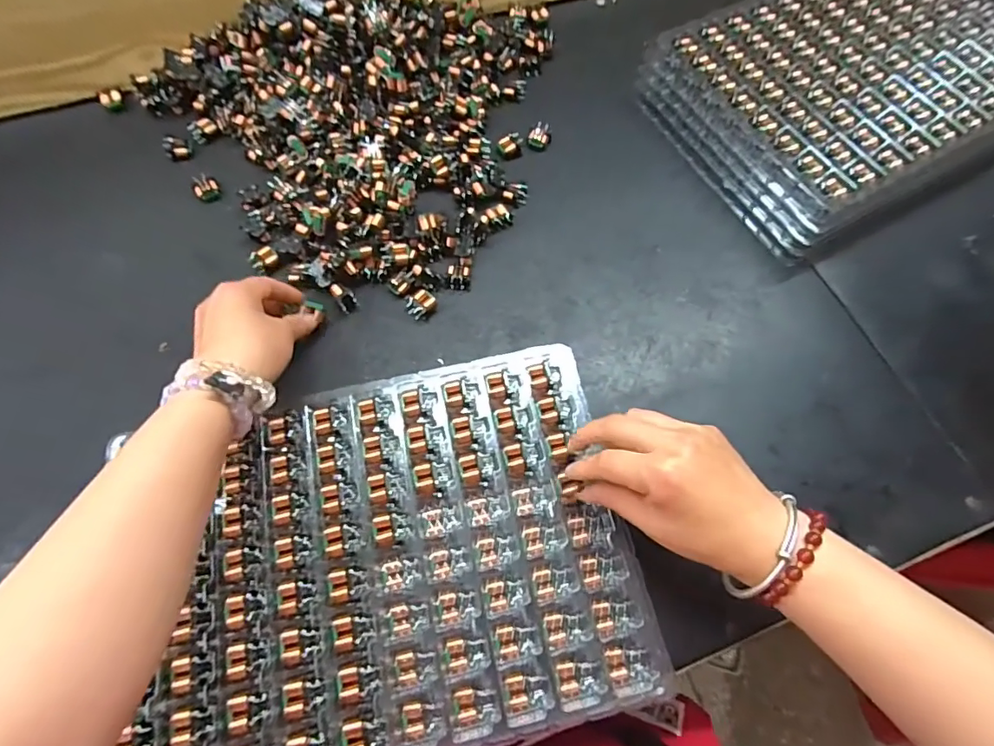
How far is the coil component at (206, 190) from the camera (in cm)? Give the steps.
Edge pixels: (191, 188), (221, 188)
Actual span ~ 2.8 cm
Apparent span = 221 - 191 = 30 px
Focal length ~ 510 px
Distance = focal length * actual span / apparent span = 510 * 2.8 / 30 = 47.6 cm
